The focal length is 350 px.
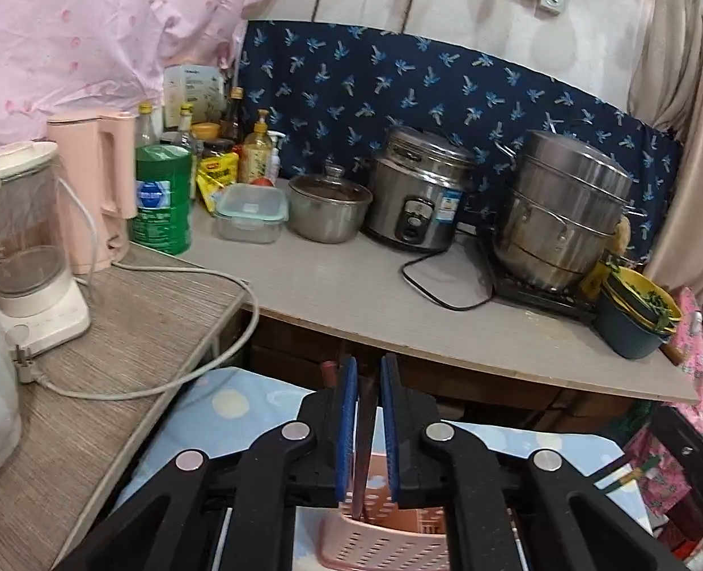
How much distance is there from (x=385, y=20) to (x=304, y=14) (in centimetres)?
26.1

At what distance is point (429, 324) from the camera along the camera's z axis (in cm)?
58.3

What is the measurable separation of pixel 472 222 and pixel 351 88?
553mm

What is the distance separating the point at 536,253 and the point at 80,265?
0.841 meters

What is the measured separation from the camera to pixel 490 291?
731mm

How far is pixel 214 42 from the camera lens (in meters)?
0.739

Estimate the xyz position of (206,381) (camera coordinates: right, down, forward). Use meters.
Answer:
(-0.197, 0.131, 0.430)

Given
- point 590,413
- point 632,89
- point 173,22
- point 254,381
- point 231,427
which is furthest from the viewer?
point 632,89

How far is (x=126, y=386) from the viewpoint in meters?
0.311

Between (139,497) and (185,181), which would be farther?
(185,181)

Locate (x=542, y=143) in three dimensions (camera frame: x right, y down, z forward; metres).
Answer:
(0.387, -0.289, 0.592)

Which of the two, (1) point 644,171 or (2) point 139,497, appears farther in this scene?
(1) point 644,171

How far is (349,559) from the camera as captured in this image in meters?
0.240

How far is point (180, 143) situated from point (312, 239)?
0.382 metres

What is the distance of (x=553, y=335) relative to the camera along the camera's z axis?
0.630 metres

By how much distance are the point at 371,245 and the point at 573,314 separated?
1.659 ft

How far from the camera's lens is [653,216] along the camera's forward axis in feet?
2.489

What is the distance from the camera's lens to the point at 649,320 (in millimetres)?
526

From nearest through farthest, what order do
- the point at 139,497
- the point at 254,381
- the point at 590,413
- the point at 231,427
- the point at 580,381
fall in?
the point at 139,497 < the point at 231,427 < the point at 254,381 < the point at 580,381 < the point at 590,413

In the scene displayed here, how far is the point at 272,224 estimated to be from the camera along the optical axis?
2.187 feet

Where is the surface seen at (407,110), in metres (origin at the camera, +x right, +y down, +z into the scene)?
(0.153, -0.490, 0.881)

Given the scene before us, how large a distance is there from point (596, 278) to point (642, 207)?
343mm

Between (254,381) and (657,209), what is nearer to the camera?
(254,381)
